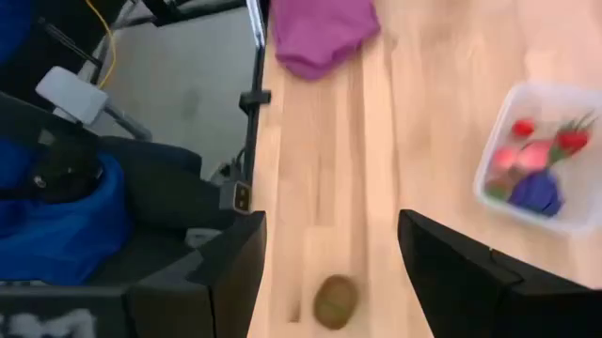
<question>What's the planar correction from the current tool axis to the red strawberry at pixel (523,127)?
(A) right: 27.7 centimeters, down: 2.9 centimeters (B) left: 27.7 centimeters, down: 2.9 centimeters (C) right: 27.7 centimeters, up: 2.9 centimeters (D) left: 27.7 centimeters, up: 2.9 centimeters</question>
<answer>(A) right: 27.7 centimeters, down: 2.9 centimeters</answer>
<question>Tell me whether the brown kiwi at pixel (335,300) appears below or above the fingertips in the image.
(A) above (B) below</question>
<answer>(B) below</answer>
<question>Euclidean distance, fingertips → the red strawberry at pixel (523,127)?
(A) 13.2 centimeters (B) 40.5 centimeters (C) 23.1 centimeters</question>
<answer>(B) 40.5 centimeters</answer>
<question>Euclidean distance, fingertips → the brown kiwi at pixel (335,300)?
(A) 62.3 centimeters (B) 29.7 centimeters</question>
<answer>(B) 29.7 centimeters</answer>
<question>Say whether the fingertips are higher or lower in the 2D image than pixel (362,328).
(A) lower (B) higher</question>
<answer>(B) higher</answer>
